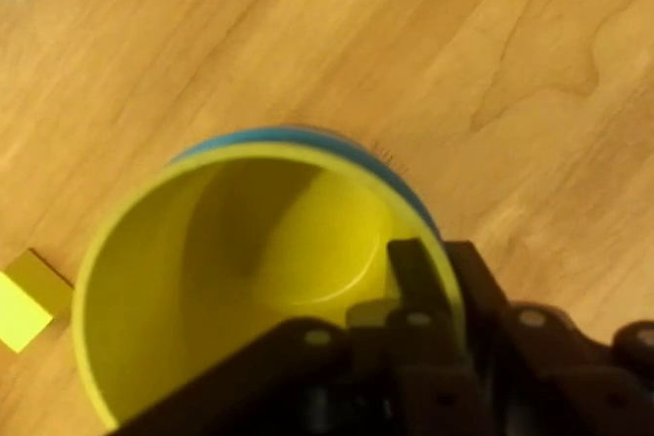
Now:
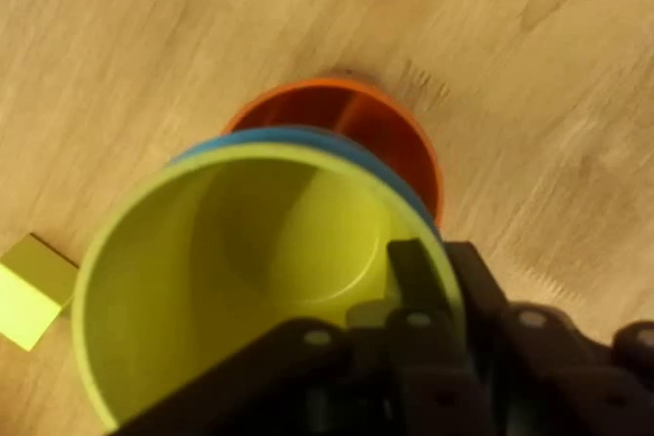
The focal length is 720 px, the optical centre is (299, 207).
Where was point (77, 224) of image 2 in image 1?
[73, 245]
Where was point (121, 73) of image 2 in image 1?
[131, 121]
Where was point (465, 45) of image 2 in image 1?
[424, 135]
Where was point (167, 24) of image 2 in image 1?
[177, 85]
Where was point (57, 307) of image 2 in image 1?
[49, 316]
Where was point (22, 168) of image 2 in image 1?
[31, 191]
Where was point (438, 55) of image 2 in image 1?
[401, 140]
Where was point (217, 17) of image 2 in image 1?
[220, 85]
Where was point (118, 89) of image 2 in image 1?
[126, 134]
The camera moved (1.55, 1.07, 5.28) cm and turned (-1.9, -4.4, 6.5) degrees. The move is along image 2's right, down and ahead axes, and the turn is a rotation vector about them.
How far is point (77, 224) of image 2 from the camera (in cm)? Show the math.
Same point in image 1: (73, 245)
Lens distortion: small
With the camera's turn undone = (73, 245) rotated by (1.9, 4.4, -6.5) degrees = (137, 242)
Parallax in x = 137 - 77 = 60 px
Pixels from centre = 137 - 299 = -162 px
Depth = (focal length · move right - pixels from centre · move ahead) / parallax = (720 · 1.55 - (-162) · 5.28) / 60 = (1116 - (-855.36)) / 60 = 1971.36 / 60 = 32.9 cm
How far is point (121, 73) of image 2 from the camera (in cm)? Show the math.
Same point in image 1: (131, 121)
Lens distortion: small
With the camera's turn undone = (131, 121) rotated by (1.9, 4.4, -6.5) degrees = (178, 115)
Parallax in x = 178 - 121 = 57 px
Pixels from centre = 178 - 299 = -121 px
Depth = (focal length · move right - pixels from centre · move ahead) / parallax = (720 · 1.55 - (-121) · 5.28) / 57 = (1116 - (-638.88)) / 57 = 1754.88 / 57 = 30.8 cm
